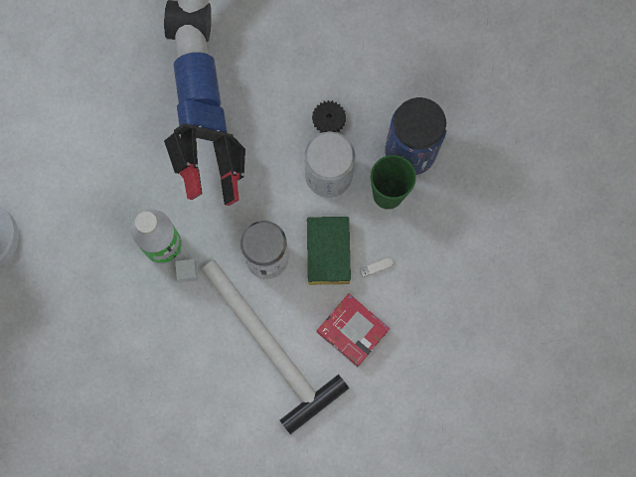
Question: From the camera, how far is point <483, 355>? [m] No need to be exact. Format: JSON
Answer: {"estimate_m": 1.5}

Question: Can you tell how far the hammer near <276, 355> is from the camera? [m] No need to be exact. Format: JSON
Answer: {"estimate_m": 1.5}

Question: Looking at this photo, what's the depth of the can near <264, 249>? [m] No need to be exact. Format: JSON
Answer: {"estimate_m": 1.4}

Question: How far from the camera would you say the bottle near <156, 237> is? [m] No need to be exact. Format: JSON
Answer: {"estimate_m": 1.4}

